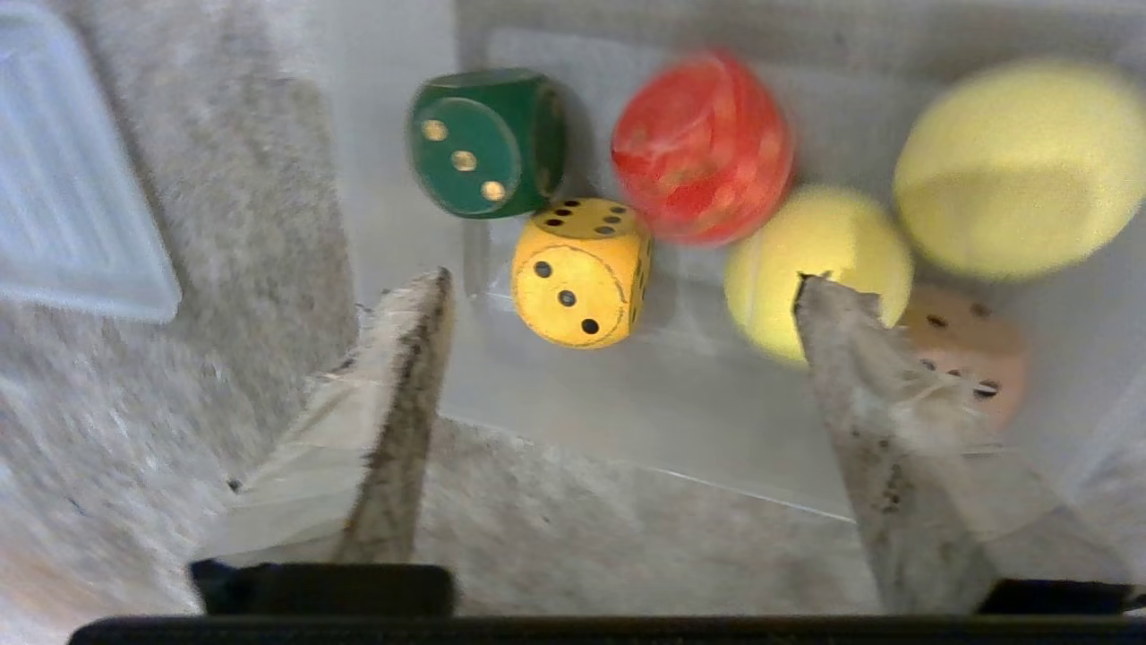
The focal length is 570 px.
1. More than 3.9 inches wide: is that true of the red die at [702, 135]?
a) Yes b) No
b)
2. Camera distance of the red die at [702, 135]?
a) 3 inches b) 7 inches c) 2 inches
b)
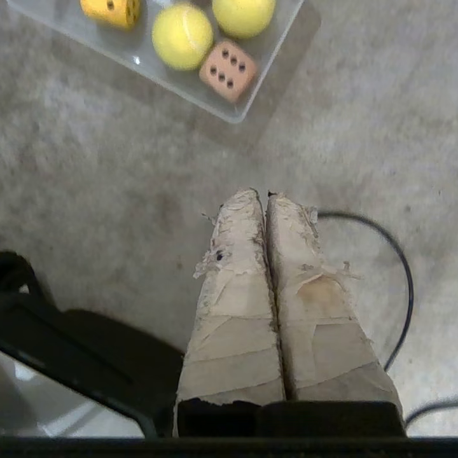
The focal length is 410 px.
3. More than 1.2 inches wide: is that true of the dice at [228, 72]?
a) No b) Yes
b)
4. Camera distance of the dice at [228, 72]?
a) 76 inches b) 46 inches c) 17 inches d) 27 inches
c)
